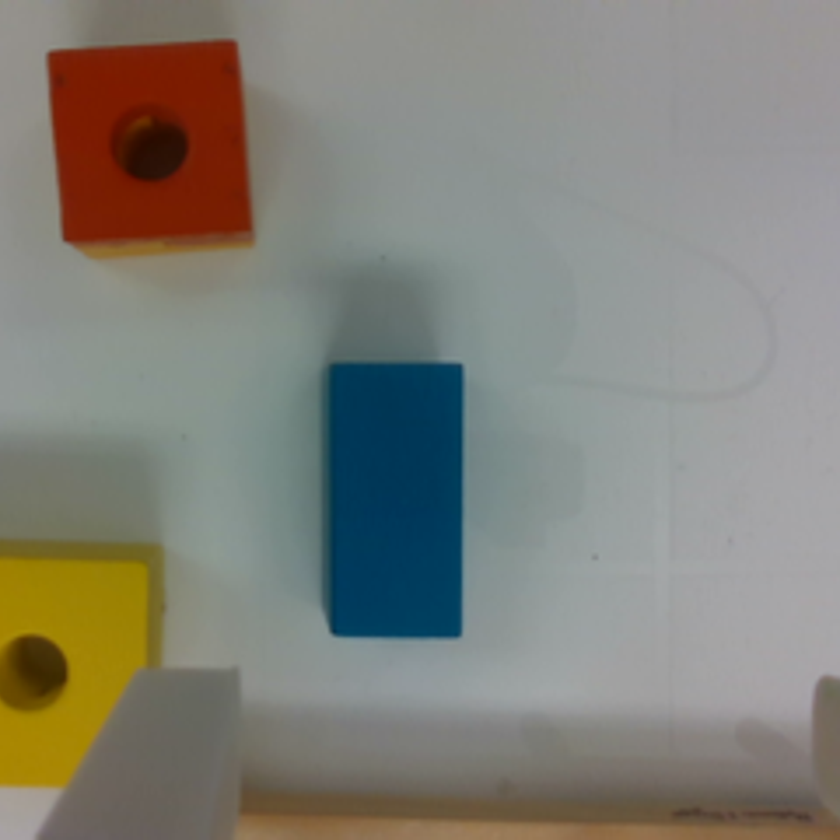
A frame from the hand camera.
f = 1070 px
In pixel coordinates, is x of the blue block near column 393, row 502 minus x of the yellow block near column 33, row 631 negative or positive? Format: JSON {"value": "positive"}
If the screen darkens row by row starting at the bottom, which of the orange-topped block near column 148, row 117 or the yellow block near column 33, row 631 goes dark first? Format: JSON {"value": "the yellow block"}
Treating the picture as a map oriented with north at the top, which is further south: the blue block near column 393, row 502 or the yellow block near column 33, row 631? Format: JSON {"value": "the yellow block"}
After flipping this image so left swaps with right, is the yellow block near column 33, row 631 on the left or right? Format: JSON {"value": "right"}
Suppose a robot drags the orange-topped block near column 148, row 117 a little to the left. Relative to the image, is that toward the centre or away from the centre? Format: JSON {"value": "away from the centre"}
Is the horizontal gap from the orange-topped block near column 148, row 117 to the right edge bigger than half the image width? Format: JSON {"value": "yes"}
